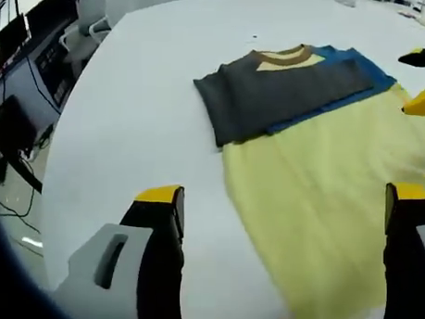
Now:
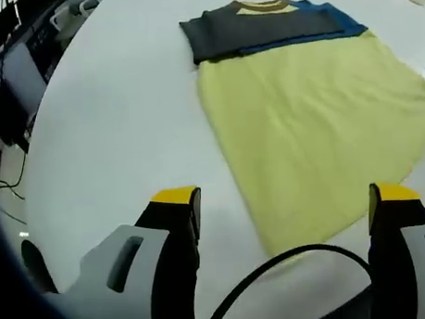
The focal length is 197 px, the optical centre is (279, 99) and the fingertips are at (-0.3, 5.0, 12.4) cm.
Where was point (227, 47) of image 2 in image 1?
[253, 125]
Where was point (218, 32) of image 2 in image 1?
[240, 102]
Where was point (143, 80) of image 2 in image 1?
[160, 157]
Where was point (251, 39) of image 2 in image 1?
[278, 111]
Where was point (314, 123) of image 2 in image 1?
[348, 214]
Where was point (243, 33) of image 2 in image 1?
[269, 103]
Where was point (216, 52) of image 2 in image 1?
[241, 133]
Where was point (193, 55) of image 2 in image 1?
[215, 132]
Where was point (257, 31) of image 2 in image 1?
[284, 99]
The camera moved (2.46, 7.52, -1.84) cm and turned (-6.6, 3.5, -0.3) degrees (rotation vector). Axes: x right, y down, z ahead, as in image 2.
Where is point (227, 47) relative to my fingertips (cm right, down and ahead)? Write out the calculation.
Match in image 1: (253, 125)
Lens distortion: small
Without the rotation = (253, 125) rotated by (6.6, -3.5, 0.3) degrees = (241, 102)
Parallax in y = 102 − 47 = 55 px
Pixels from centre = 102 − 99 = 3 px
Depth = (focal length × move down − pixels from centre × move ahead) / parallax = (197 × 7.52 − 3 × (-1.84)) / 55 = (1481.44 − (-5.52)) / 55 = 1486.96 / 55 = 27.0 cm
Right of the camera ≈ -7.6 cm
Down from the camera ≈ -7.6 cm
From the fingertips = (right, down, depth) − fingertips = (-7.6, -7.6, 27.0) − (-0.3, 5.0, 12.4) = (-7.3, -12.6, 14.6) cm
Is that point where the fingertips would close? no
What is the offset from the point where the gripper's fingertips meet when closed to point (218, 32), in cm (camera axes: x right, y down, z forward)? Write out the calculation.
Match in image 1: (240, 102)
Lens distortion: too large to triangulate
Depth by eye ≈ 29.5 cm
Right of the camera ≈ -10.0 cm
Down from the camera ≈ -10.9 cm
From the fingertips = (right, down, depth) − fingertips = (-10.0, -10.9, 29.5) − (-0.3, 5.0, 12.4) = (-9.7, -15.9, 17.1) cm
Is that point where the fingertips would close? no
